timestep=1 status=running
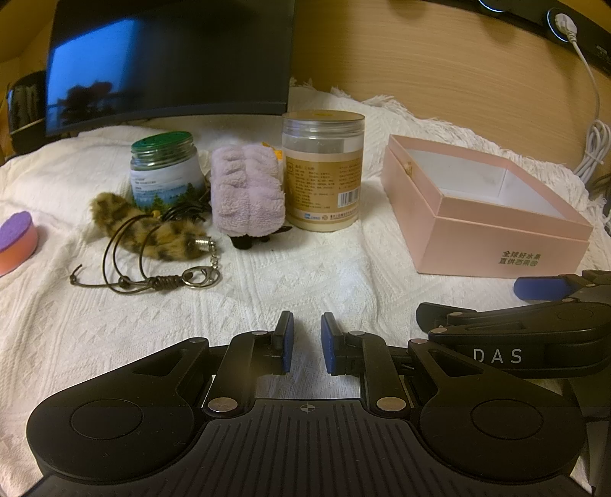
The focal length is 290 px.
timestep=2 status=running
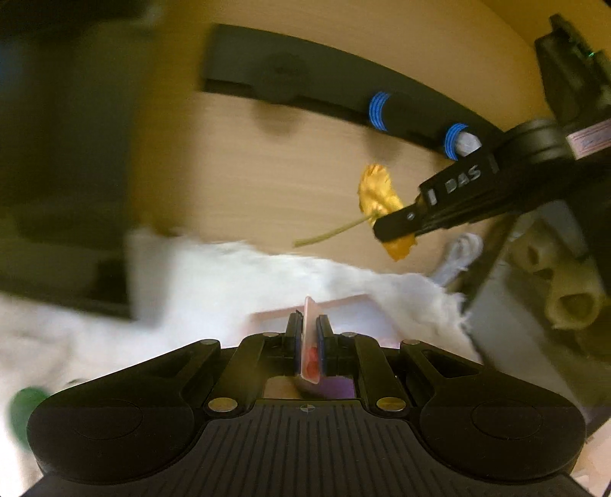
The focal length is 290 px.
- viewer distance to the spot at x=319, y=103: 29 cm
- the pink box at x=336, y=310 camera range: 36 cm
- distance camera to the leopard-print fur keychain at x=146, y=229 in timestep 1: 21 cm
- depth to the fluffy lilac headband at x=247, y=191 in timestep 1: 20 cm
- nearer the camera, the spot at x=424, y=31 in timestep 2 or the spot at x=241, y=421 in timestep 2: the spot at x=241, y=421 in timestep 2
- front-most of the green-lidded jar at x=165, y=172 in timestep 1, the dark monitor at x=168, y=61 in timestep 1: the green-lidded jar
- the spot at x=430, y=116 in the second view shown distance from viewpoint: 32 cm
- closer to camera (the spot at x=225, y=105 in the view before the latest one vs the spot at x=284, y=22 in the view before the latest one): the spot at x=284, y=22 in the view before the latest one
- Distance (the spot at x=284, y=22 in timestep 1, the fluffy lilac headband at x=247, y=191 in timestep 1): 25 cm
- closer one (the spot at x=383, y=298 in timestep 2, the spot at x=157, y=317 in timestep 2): the spot at x=157, y=317 in timestep 2
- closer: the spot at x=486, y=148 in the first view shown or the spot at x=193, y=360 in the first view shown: the spot at x=193, y=360 in the first view shown
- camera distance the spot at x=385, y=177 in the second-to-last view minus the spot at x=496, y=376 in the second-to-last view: 28 cm
